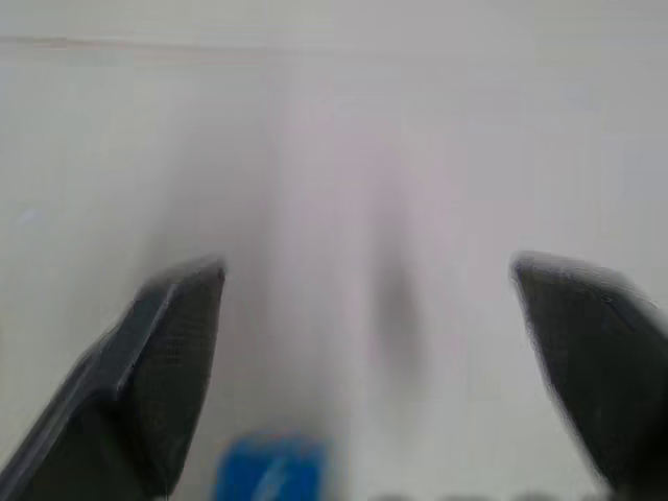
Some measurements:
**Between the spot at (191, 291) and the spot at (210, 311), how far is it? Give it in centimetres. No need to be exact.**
1 centimeter

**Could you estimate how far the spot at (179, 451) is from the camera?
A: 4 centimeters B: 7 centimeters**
B

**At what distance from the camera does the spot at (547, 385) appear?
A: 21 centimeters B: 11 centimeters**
B

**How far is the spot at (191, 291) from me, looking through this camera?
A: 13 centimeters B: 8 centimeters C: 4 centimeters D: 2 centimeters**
B

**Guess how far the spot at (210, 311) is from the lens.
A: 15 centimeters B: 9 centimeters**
B

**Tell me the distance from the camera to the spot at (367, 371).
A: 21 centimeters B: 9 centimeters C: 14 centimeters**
C

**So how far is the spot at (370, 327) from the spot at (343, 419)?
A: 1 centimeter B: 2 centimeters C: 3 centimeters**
C

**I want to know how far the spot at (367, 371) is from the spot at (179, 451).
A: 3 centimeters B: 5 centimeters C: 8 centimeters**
C

